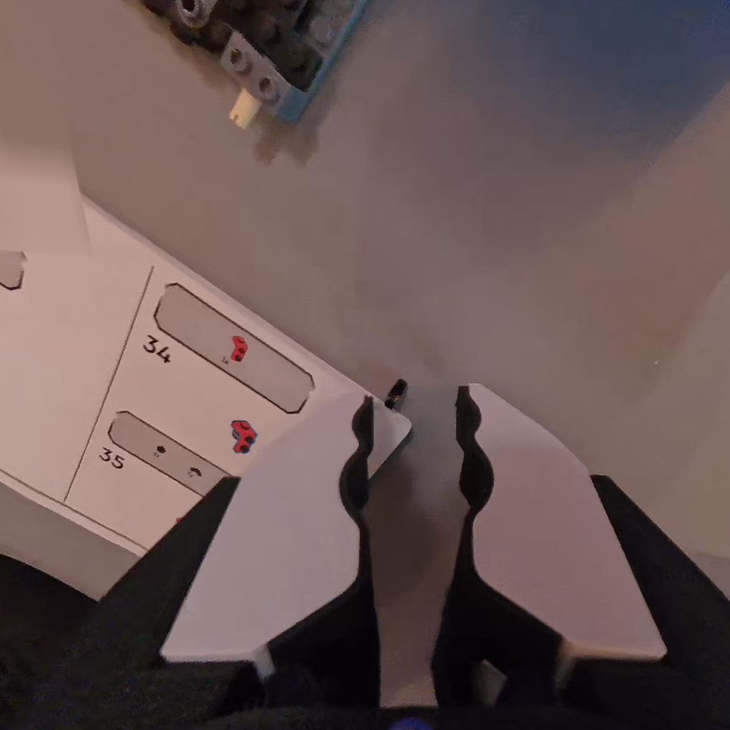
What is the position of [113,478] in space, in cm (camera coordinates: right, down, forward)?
(-9.9, 4.8, 19.2)

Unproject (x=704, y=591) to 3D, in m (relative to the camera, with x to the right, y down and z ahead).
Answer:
(0.052, 0.035, 0.060)

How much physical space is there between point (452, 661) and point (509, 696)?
0.167m

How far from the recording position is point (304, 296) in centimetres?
14.9

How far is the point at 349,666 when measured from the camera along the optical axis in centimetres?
19.5

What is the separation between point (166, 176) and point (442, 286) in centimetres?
8.5

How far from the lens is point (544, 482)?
85 millimetres

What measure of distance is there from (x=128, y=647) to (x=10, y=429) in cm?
16.8

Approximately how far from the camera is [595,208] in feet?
0.401

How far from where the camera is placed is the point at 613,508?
0.252 feet

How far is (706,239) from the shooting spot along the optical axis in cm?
11.7

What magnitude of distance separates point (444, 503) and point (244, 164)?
124mm

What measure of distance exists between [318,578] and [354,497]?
0.103 ft

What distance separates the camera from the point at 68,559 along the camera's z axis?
0.217 meters

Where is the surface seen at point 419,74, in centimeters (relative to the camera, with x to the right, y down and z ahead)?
(1.5, -6.9, 12.4)

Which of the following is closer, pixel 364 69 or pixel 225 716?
pixel 225 716

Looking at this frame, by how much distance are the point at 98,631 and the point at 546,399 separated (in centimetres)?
12.5

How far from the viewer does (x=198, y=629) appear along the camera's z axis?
0.064m

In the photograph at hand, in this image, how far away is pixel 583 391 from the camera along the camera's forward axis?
0.450 ft
